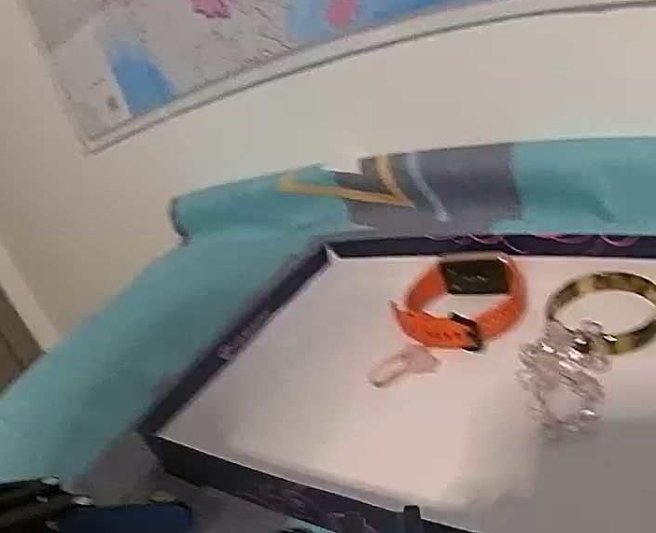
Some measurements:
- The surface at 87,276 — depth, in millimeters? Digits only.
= 1051
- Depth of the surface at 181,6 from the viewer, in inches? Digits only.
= 20.9
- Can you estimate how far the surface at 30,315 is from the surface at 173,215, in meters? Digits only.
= 0.937
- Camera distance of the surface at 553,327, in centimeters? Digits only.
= 23.7
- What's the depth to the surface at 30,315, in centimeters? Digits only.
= 138.0
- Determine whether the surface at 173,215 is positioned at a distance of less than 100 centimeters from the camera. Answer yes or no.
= yes
